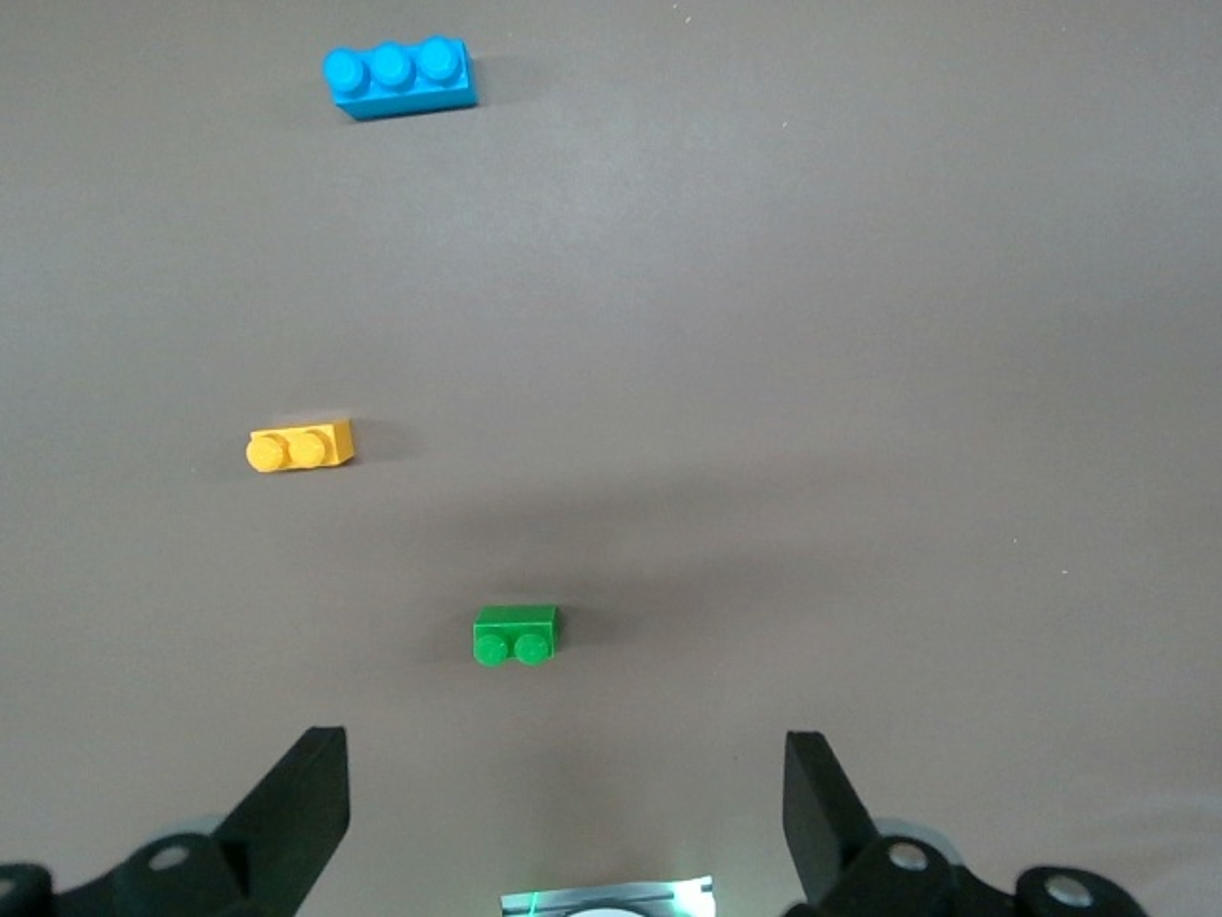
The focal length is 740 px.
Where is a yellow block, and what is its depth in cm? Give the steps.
Location: (300, 447)
Opposite edges: (246, 454), (352, 441)
Apparent size = sqrt((352 - 246)^2 + (454 - 441)^2) = 107 px
Real size: about 7.5 cm
Distance from the camera = focal length * real size / apparent size = 740 * 7.5 / 107 = 51.9 cm
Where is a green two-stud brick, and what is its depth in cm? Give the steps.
Location: (518, 635)
Opposite edges: (471, 637), (557, 633)
Apparent size = sqrt((557 - 471)^2 + (637 - 633)^2) = 86 px
Real size: about 6.6 cm
Distance from the camera = focal length * real size / apparent size = 740 * 6.6 / 86 = 56.8 cm
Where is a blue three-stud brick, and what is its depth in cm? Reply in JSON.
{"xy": [398, 75], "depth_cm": 49.4}
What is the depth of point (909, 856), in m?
0.10
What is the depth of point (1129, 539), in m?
0.61
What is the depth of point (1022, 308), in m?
0.57
